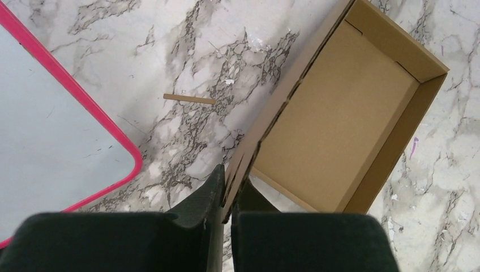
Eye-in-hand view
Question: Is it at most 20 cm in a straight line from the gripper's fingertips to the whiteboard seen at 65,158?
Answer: Yes

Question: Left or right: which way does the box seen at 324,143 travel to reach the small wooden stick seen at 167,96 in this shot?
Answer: left

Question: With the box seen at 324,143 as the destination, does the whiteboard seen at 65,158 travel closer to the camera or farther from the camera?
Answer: farther

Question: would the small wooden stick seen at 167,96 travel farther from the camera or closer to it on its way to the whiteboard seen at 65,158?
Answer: closer

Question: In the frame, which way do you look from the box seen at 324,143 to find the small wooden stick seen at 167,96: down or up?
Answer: up

